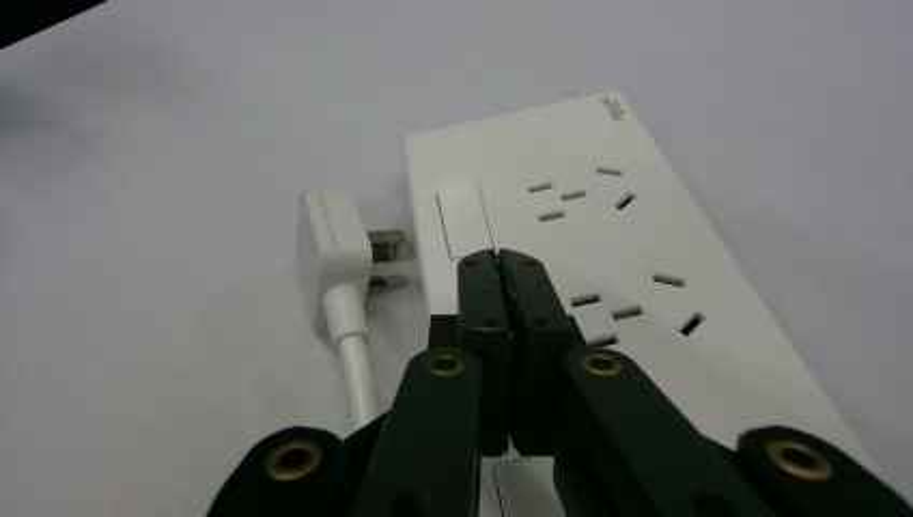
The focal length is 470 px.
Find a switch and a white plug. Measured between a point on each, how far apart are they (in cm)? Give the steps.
Switch: pixel (461, 220), depth ~ 14.7 cm
White plug: pixel (332, 253), depth ~ 13.3 cm
Offset in the image plane ~ 3.8 cm
Depth offset = 14.7 - 13.3 = 1.4 cm
Distance = sqrt(offset in the image plane**2 + depth offset**2) = sqrt(3.8**2 + 1.4**2) = 4.0 cm
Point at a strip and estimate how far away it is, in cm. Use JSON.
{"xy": [601, 216], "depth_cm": 14.1}
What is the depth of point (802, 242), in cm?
15.5
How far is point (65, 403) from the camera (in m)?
0.15
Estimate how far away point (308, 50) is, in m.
0.28
